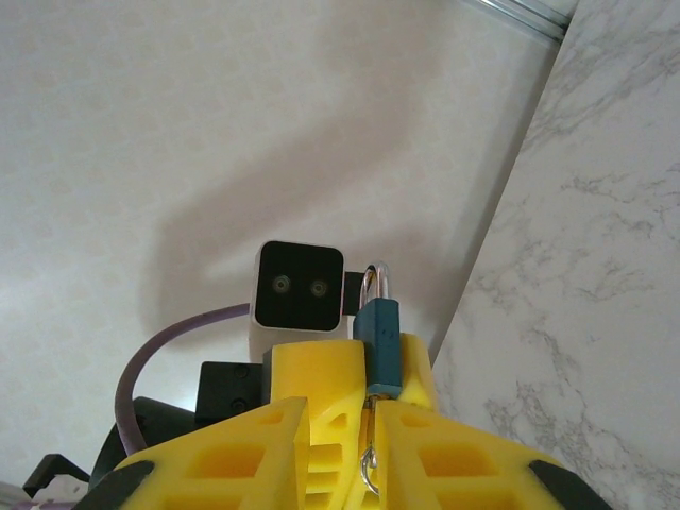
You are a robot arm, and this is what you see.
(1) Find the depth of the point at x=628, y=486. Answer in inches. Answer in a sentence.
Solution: Along the camera's viewing axis, the point at x=628, y=486 is 11 inches out.
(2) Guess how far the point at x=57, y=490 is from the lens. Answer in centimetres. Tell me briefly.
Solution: The point at x=57, y=490 sits 36 centimetres from the camera.
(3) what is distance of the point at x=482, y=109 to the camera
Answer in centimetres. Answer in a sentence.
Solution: The estimated depth of the point at x=482, y=109 from the camera is 70 centimetres.
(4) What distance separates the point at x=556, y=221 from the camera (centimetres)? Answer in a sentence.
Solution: Looking through the camera, the point at x=556, y=221 is about 47 centimetres away.
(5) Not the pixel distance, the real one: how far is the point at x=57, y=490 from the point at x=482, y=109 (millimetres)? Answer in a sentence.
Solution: The vector from the point at x=57, y=490 to the point at x=482, y=109 has a length of 744 millimetres.
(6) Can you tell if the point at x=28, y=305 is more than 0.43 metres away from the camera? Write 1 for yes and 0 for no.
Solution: 1
